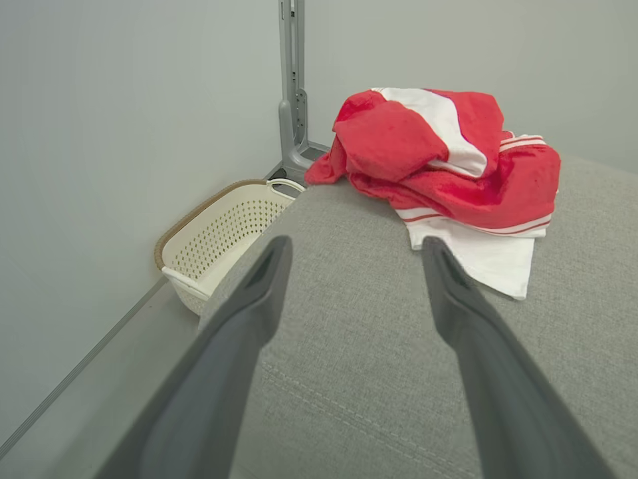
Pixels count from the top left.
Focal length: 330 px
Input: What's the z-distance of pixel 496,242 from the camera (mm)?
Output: It's about 295 mm away.
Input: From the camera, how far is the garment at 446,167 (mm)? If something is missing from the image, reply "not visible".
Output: About 290 mm from the camera.
